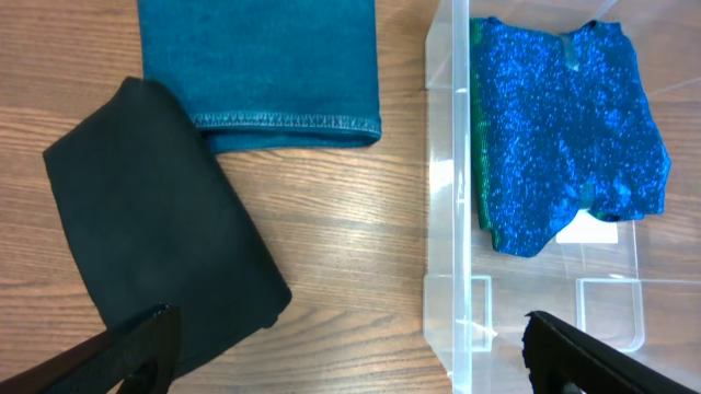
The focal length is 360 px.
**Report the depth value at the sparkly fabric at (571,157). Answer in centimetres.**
around 35.2 centimetres

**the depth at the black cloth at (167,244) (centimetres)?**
around 29.7 centimetres

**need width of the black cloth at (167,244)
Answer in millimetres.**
around 144 millimetres

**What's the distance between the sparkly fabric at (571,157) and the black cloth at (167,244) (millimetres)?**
around 386 millimetres

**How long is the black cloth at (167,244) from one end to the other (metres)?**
around 0.224 metres

